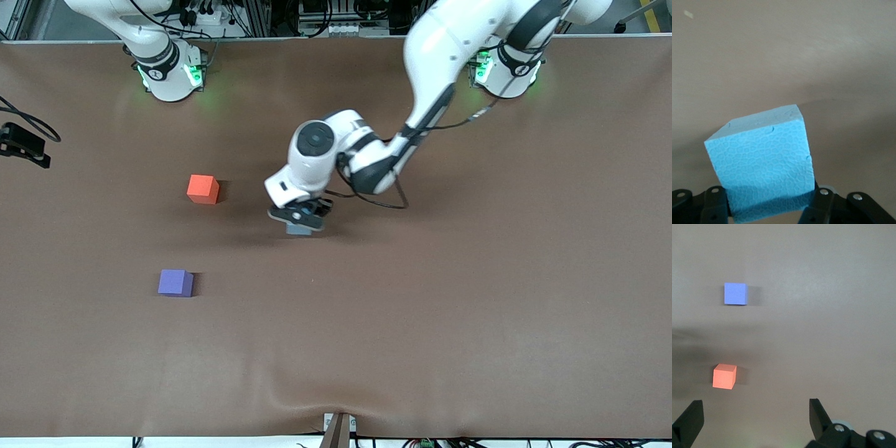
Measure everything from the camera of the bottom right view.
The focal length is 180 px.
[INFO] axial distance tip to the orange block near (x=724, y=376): 39.0 cm
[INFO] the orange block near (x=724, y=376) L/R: left
